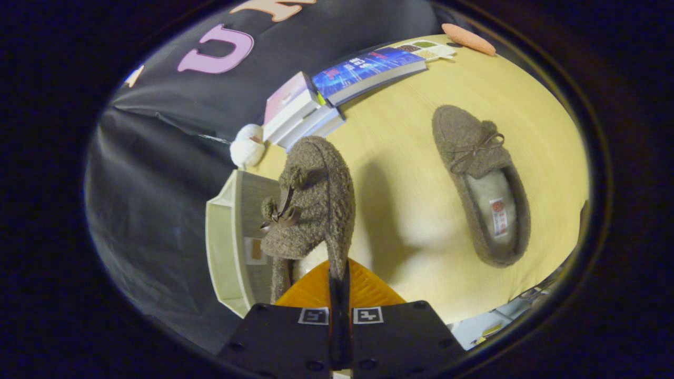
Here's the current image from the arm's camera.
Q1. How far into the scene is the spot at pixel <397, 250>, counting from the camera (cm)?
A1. I'd say 23.6 centimetres.

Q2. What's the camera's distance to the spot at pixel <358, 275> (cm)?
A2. Around 11.2 centimetres.

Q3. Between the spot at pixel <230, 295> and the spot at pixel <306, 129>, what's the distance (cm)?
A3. Just about 47.6 centimetres.

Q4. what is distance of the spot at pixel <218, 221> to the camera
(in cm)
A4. I'd estimate 32.4 centimetres.

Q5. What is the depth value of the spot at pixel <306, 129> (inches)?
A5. Somewhere near 14.2 inches.

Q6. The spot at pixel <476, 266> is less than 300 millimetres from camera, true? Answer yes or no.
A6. yes

